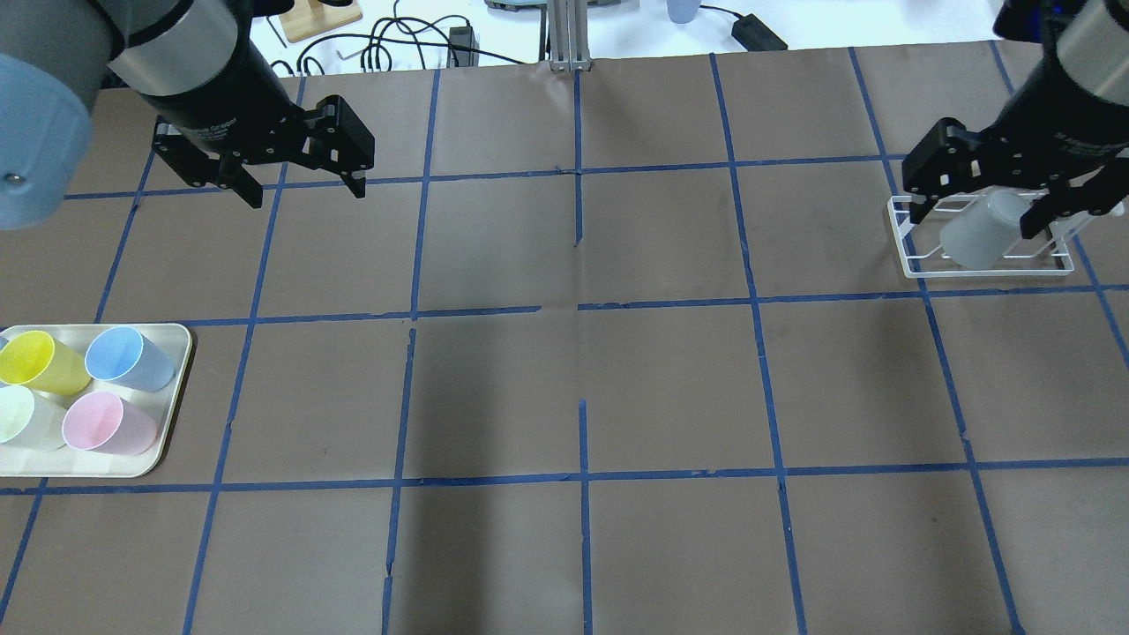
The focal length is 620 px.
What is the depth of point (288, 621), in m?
0.735
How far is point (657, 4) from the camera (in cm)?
122.2
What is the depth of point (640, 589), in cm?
72.4
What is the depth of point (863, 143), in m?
0.977
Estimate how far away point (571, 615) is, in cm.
71.8
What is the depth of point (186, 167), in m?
0.474
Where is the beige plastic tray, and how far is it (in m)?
(16, 460), 0.830 m
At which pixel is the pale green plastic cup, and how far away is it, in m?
(29, 419), 0.779 m
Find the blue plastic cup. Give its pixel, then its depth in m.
(120, 354), 0.849 m
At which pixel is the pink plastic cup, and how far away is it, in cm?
(96, 421), 81.1 cm
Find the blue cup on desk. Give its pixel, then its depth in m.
(682, 11), 1.185 m
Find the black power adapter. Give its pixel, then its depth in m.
(752, 34), 1.155 m
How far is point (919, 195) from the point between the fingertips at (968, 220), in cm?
6.5
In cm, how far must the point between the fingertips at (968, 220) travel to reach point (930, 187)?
7.2
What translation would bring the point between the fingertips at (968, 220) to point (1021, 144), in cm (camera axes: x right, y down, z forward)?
-3.9, -3.3, -11.6
